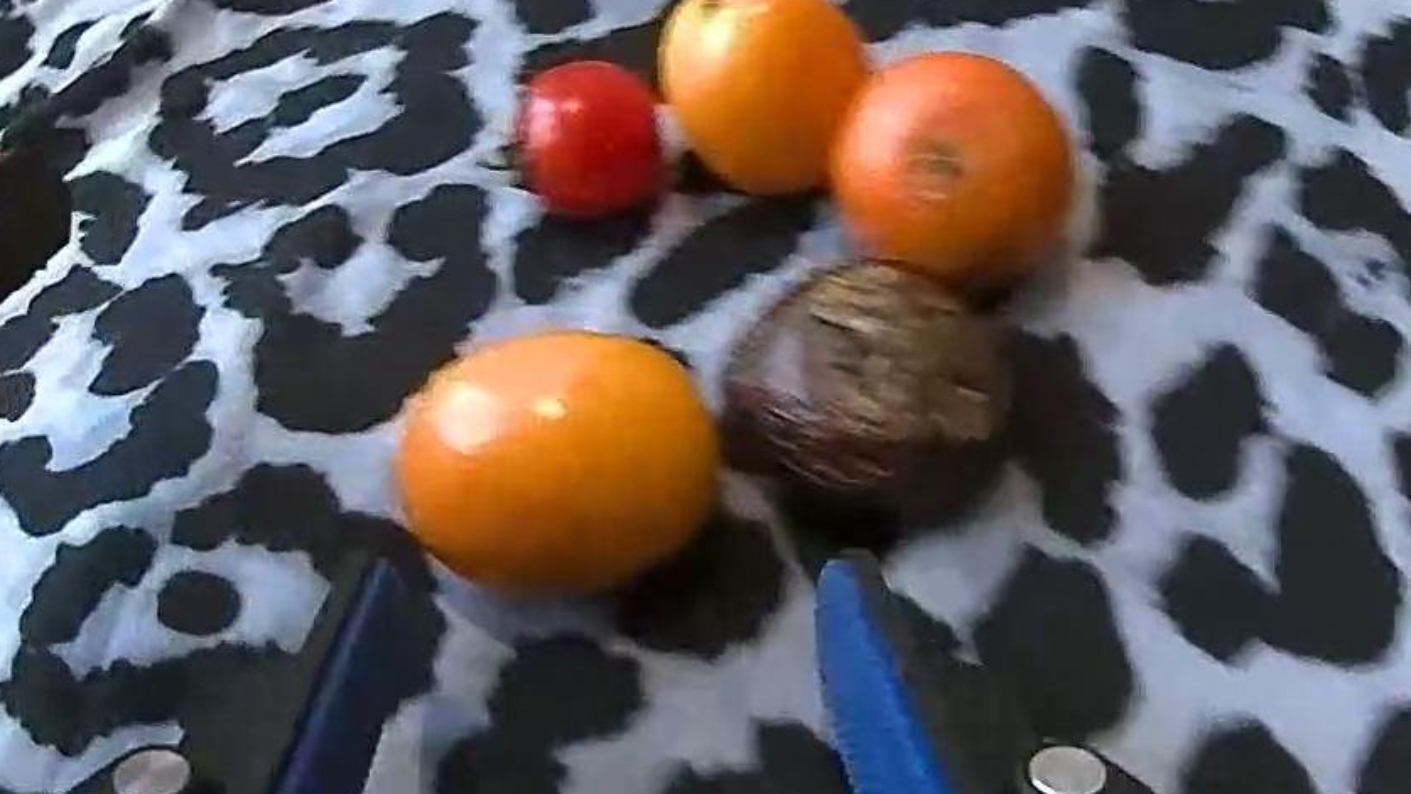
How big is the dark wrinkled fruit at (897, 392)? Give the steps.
Actual size: about 4.1 cm
Edge pixels: (726, 370), (1010, 407)
Size in pixels = sqrt((1010 - 726)^2 + (407 - 370)^2) = 286 px
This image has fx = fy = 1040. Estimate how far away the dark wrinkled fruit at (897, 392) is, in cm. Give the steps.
Distance = focal length * actual size / size in pixels = 1040 * 4.1 / 286 = 14.9 cm
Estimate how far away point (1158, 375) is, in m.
0.147
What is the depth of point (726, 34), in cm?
16.9
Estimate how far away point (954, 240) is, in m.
0.149
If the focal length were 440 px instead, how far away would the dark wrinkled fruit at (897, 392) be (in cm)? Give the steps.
Distance = focal length * actual size / size in pixels = 440 * 4.1 / 286 = 6.3 cm
